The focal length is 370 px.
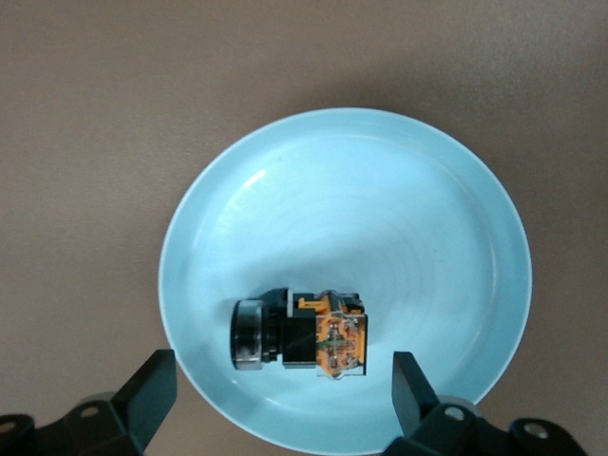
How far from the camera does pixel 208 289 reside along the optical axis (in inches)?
7.80

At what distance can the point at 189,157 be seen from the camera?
188 millimetres

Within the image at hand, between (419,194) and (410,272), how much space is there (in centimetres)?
4.2

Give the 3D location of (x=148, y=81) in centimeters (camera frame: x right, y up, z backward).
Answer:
(-7.8, 7.4, -18.0)

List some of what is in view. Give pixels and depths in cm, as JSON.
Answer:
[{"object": "light blue plate", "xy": [381, 199], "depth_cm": 18.7}, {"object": "orange switch", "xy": [304, 332], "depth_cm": 17.5}]

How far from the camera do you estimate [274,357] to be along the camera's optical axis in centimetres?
17.8

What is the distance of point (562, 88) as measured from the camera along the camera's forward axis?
0.178 m

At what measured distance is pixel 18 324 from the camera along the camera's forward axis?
21.1 cm

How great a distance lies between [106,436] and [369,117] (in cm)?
14.9

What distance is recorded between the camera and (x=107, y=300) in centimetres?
20.7

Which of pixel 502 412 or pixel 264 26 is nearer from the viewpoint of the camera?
pixel 264 26

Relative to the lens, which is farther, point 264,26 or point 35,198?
point 35,198

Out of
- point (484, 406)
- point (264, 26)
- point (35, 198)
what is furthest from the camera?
point (484, 406)

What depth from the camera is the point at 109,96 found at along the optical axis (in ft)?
0.595

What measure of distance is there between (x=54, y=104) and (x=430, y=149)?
18.6 cm

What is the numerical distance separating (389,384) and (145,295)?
5.83 inches

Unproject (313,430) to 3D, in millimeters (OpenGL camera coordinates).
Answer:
(4, -115, -211)

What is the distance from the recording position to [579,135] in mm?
183
